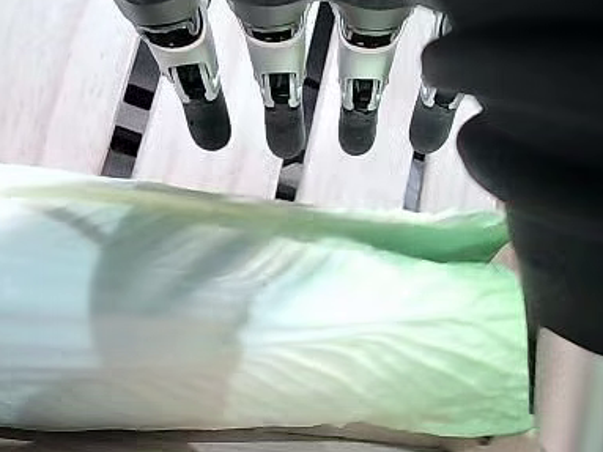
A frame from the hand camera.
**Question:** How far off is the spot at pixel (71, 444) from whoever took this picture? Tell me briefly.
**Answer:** Looks like 12.1 centimeters.

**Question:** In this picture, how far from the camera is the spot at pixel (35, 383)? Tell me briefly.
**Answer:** Looks like 11.4 centimeters.

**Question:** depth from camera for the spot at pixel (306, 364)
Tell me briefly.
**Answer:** The spot at pixel (306, 364) sits about 14.3 centimeters away.

